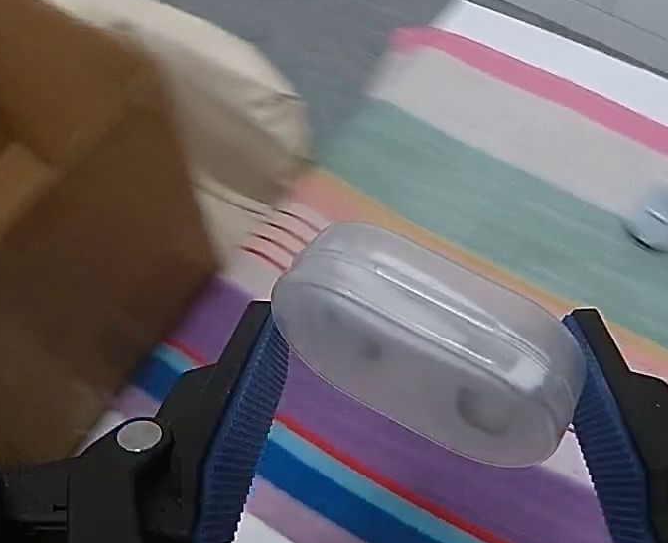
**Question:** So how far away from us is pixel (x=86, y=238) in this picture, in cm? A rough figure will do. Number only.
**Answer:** 28

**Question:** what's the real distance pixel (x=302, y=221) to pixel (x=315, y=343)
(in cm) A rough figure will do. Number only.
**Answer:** 32

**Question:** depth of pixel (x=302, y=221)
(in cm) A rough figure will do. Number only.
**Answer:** 42

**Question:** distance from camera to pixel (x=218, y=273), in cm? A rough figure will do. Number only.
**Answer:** 41

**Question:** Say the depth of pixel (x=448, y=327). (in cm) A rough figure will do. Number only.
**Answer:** 9

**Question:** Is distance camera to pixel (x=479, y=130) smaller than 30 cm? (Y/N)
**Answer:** N

